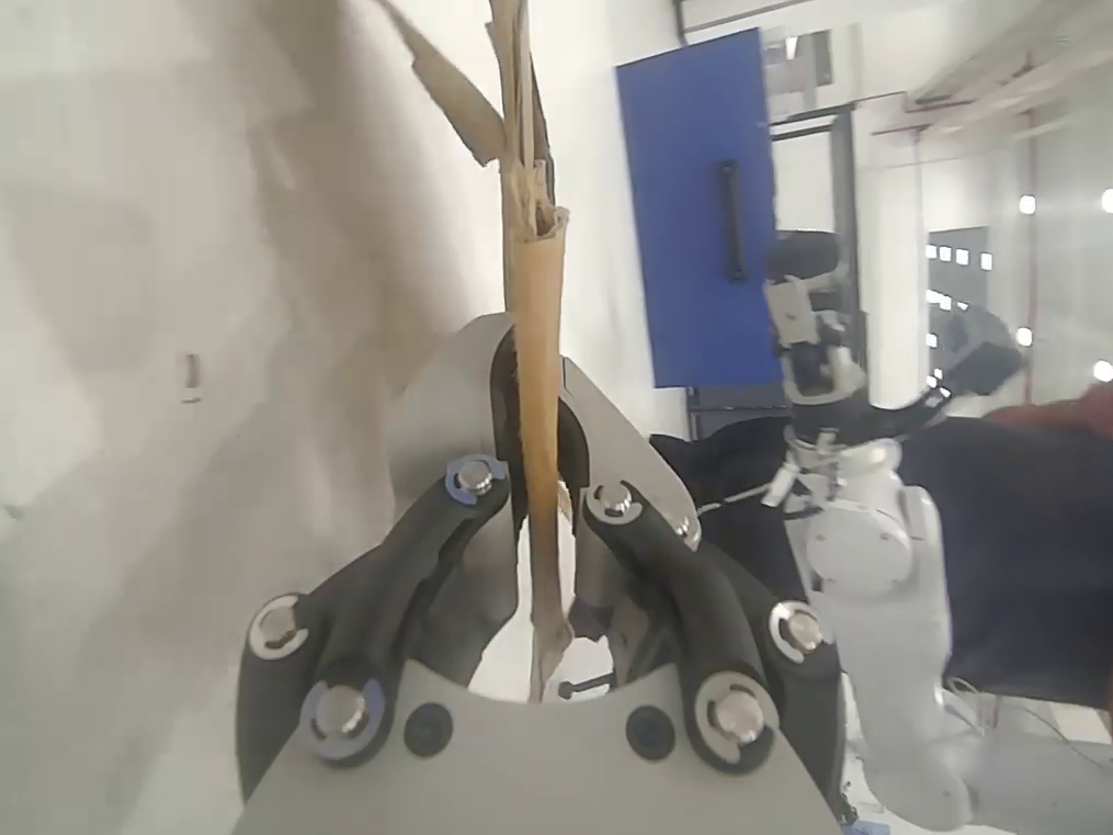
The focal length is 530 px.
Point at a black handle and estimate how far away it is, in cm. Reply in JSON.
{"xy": [724, 168], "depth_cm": 58.4}
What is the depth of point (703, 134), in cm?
58.6
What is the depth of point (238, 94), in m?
0.138
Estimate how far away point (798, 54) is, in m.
5.816
